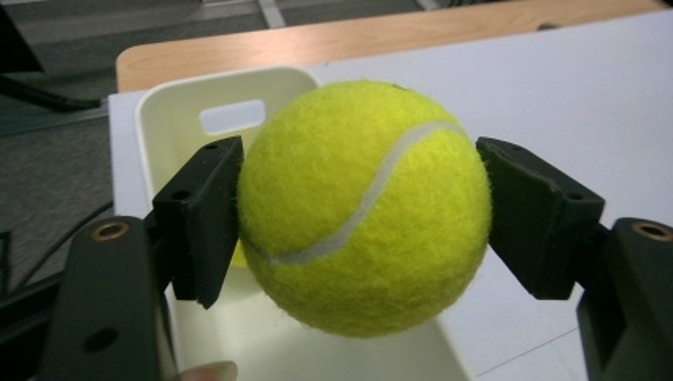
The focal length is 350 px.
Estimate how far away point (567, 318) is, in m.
0.234
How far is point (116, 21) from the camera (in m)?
1.469
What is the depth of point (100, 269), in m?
0.062
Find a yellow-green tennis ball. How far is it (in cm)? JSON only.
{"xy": [365, 194], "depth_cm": 7.5}
